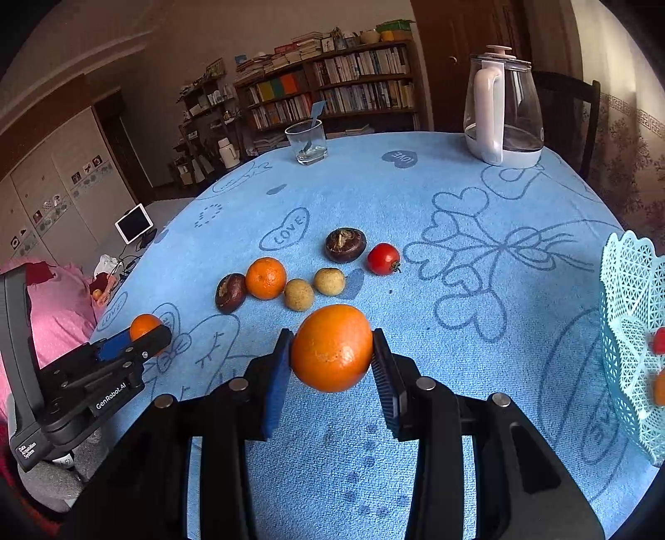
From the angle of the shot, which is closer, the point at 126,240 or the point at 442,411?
the point at 442,411

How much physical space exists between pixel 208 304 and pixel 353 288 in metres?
0.160

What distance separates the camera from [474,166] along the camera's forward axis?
1.075 ft

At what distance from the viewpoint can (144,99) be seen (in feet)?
8.382

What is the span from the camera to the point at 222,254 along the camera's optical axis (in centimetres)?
31.6

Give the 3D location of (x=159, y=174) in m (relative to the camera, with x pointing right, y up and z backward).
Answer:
(-3.132, 1.791, -3.686)

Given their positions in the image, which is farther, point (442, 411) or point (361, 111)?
point (361, 111)

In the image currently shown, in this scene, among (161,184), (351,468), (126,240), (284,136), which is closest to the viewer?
(351,468)

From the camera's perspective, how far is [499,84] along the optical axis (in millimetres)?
225

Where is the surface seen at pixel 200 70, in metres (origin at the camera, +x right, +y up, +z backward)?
(-1.488, 2.325, -1.963)

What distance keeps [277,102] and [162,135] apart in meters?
2.469

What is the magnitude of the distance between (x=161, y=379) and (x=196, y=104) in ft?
11.331

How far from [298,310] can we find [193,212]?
1.148 feet

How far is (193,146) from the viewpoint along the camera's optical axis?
1.872 metres

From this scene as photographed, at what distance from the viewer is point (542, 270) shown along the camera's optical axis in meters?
0.180

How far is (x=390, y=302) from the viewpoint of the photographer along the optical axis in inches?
8.19

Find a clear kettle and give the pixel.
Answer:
(503, 112)

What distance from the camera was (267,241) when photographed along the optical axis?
1.024 ft
